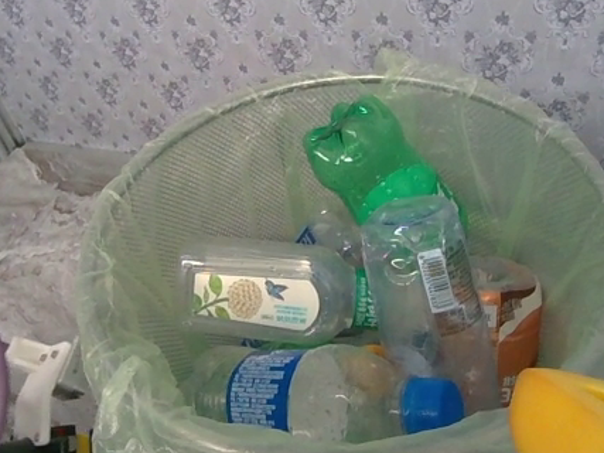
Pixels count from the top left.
Moving your eyes downward from the top of the picture, which do you hit first: the blue cap near 432,399 or the green bottle near 362,156?
[A] the blue cap
[B] the green bottle
B
If detections are sorted by top-left-origin y in descending order, which comes first, the green bottle near 362,156 or the blue cap near 432,399?
[A] the blue cap
[B] the green bottle
A
